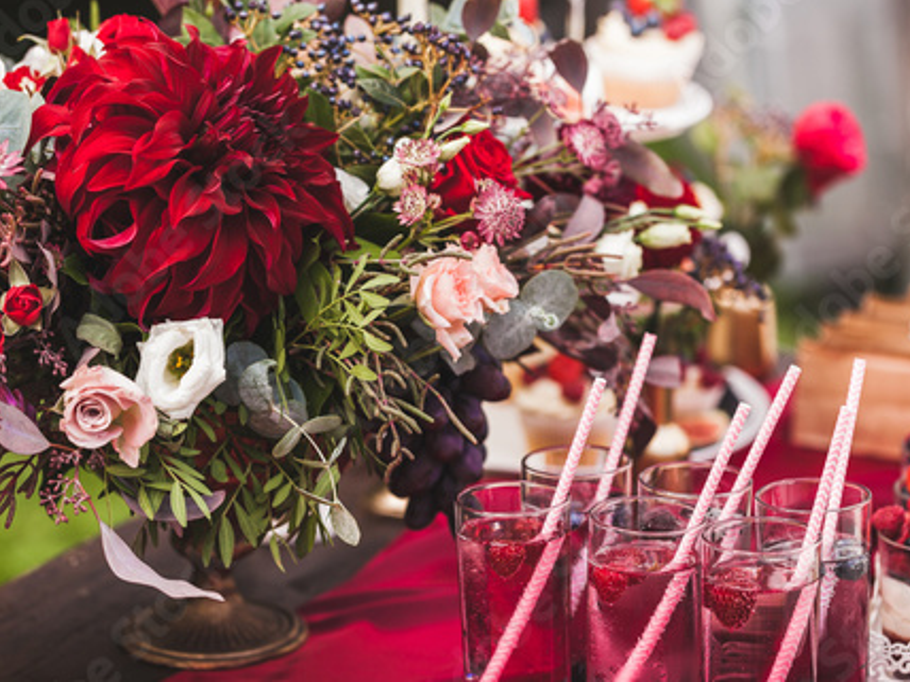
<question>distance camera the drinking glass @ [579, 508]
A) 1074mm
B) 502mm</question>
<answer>A)</answer>
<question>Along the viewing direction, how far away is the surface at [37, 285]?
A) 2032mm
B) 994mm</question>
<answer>B)</answer>
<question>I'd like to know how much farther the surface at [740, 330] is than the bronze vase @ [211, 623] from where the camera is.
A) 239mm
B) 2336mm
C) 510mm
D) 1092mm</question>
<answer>C)</answer>
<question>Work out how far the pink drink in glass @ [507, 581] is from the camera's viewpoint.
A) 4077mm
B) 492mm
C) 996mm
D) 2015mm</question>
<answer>C)</answer>
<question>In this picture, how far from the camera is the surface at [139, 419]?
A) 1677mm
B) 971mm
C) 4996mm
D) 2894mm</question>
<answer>B)</answer>
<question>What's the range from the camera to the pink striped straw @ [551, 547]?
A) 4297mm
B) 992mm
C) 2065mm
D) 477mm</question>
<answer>B)</answer>
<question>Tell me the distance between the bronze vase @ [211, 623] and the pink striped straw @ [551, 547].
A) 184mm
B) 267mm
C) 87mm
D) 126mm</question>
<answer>B)</answer>
